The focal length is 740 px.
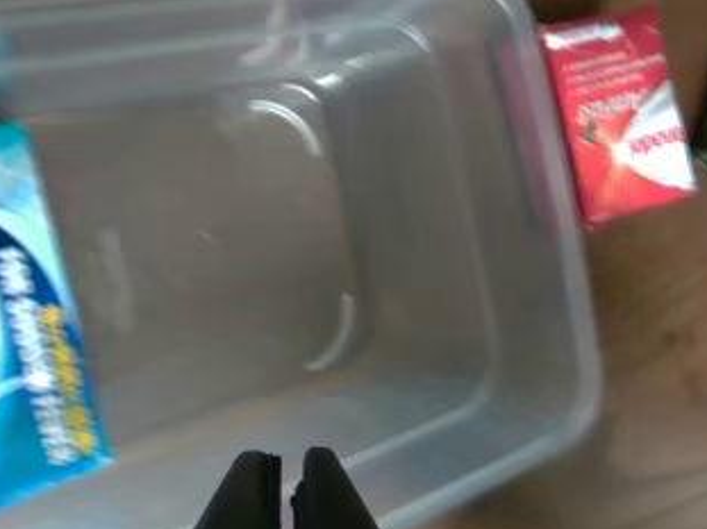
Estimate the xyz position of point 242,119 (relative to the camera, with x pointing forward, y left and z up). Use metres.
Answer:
(0.262, 0.041, 0.053)

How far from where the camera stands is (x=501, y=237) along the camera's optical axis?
0.728ft

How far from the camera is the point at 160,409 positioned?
247 mm

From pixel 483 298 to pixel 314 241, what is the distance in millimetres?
72

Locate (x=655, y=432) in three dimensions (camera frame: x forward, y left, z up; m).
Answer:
(0.376, -0.144, -0.080)

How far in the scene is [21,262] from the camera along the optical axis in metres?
0.196

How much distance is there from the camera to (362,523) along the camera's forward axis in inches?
2.81

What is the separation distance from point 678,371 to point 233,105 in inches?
10.30

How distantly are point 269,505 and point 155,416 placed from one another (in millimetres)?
180

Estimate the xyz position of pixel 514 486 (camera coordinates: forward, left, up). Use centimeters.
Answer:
(33.0, -6.8, -9.5)

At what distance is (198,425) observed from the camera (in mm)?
255

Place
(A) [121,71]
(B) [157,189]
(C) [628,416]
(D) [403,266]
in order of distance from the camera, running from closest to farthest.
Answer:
(A) [121,71] → (B) [157,189] → (D) [403,266] → (C) [628,416]

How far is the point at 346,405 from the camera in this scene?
28.5cm

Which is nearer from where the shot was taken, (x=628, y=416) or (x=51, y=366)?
(x=51, y=366)

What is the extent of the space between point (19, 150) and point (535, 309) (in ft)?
0.502

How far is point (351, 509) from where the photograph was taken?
0.243ft

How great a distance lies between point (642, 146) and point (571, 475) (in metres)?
0.148

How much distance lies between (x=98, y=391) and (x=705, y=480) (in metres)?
0.310

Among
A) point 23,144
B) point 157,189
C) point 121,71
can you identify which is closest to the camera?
point 23,144

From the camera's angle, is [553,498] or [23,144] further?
[553,498]

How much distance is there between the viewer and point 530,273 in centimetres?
21.6

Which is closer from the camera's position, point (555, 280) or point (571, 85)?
point (555, 280)

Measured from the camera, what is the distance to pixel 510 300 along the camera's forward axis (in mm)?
225
